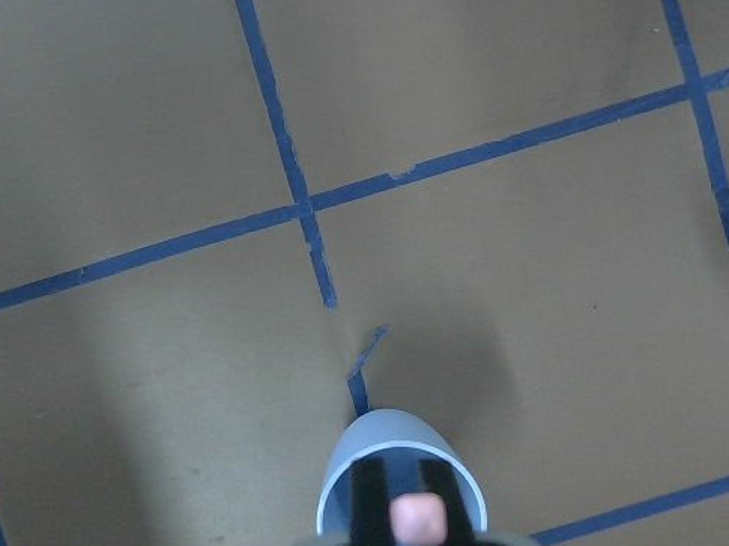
Operator: depth of the point at x=717, y=113
[cm]
Robot: ~41.7 cm.
Operator: how far away is the point at x=137, y=263 from the camera in this shot
[cm]
Robot: ~41.9 cm.
Operator: What distance is the point at x=89, y=373 from the camera at? [cm]
Robot: ~42.4 cm.
Operator: does the point at x=390, y=375 sit further than 20 cm away from the lens
Yes or no?
Robot: Yes.
